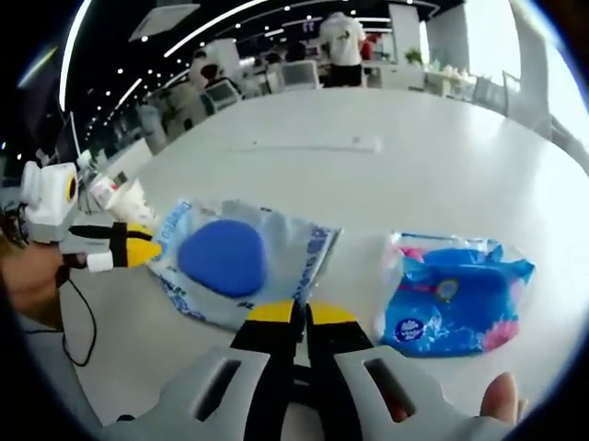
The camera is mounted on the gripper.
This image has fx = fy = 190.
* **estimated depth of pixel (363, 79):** 77in.
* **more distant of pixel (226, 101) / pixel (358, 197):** Pixel (226, 101).
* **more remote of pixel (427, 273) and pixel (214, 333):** Pixel (214, 333).
